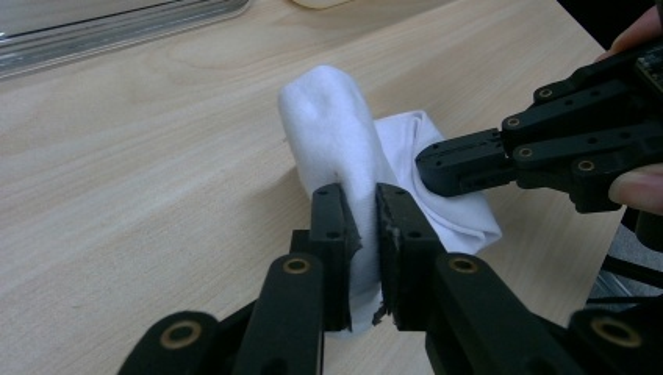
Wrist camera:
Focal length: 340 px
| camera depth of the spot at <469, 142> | 16 cm |
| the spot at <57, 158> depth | 14 cm |
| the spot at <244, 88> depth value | 18 cm |
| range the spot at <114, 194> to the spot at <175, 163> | 3 cm |
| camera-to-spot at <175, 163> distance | 15 cm |
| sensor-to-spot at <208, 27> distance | 19 cm |
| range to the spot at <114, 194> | 14 cm |
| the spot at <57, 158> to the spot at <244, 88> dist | 9 cm |
